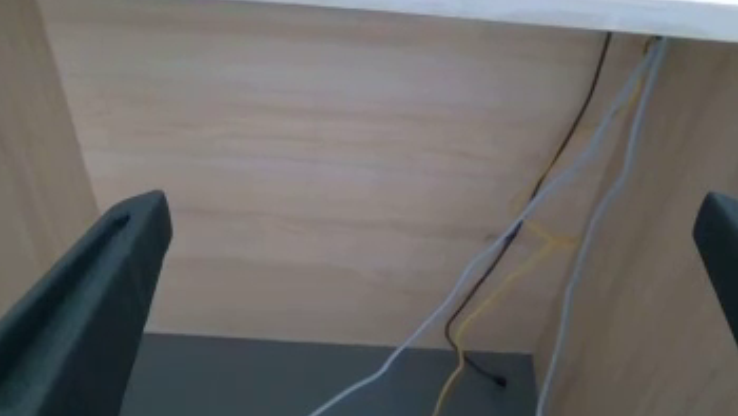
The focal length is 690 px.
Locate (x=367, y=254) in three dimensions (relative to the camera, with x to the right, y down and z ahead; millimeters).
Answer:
(-1, 74, 1105)

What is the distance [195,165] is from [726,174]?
0.68 m

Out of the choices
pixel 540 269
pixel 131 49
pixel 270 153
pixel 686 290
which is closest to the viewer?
pixel 686 290

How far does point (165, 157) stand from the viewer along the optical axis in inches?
39.15

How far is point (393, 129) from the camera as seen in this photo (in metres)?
0.94

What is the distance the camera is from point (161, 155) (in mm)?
995

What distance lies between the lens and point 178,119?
3.119ft

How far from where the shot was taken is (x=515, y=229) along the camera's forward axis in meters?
1.05

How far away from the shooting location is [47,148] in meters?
0.89

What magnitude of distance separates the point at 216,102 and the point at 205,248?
28.0 cm

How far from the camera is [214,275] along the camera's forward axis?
3.803ft

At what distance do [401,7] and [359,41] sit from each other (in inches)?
23.43

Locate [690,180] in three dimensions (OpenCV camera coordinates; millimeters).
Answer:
(341, -28, 742)

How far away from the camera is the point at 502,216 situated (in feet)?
3.40

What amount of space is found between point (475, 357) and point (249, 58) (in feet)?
2.19

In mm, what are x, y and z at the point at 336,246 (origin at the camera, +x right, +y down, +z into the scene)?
(-50, 60, 1097)

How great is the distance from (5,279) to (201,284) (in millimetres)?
405

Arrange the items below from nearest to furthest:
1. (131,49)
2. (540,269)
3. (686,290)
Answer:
(686,290) < (131,49) < (540,269)

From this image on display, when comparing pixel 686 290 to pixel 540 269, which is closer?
pixel 686 290

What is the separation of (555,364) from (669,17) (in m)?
0.92

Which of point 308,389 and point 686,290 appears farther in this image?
point 308,389

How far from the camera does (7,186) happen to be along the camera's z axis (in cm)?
79.6

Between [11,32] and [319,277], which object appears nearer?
[11,32]
